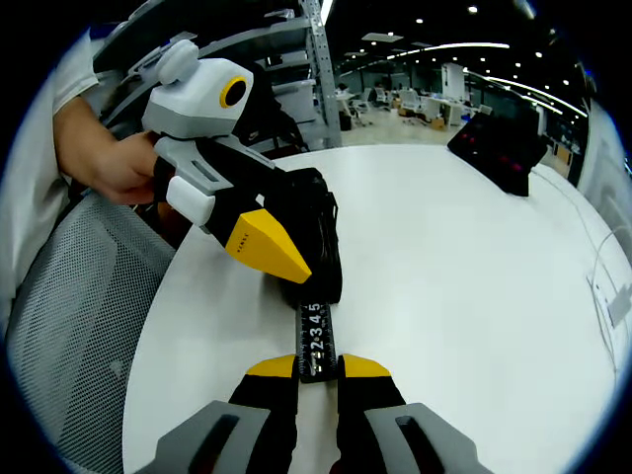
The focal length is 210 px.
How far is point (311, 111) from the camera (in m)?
0.897
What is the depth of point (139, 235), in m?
0.206
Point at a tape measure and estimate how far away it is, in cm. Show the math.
Position in the image: (314, 331)
Edges: (297, 344), (333, 340)
Size in the image = √((333 − 297)² + (344 − 340)²) = 36 px
Real size ≈ 2.1 cm
Depth = focal length × real size ÷ size in the image = 210 × 2.1 ÷ 36 = 12.2 cm
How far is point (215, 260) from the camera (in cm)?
21.8
